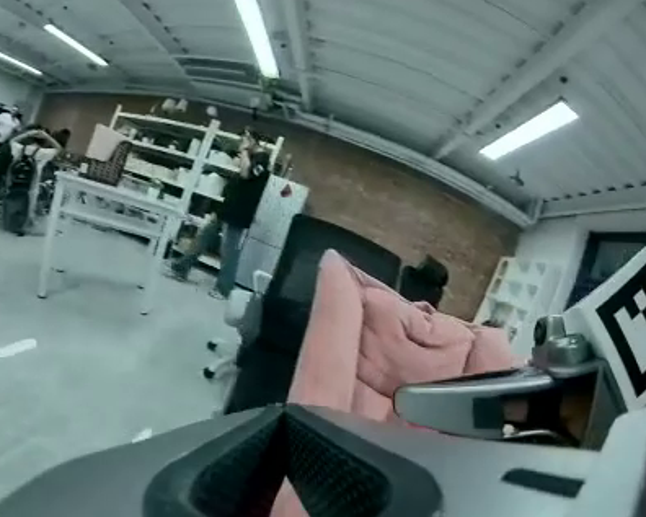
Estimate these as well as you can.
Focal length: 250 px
Operator: What's the depth to pixel (281, 194)? (Unit: metres)
Robot: ~2.94 meters
Operator: Say the depth of pixel (442, 242). (Unit: metres)
Robot: ~3.57 meters
Operator: Pixel (345, 354) and pixel (181, 137): which one is nearer to the camera?
Robot: pixel (345, 354)
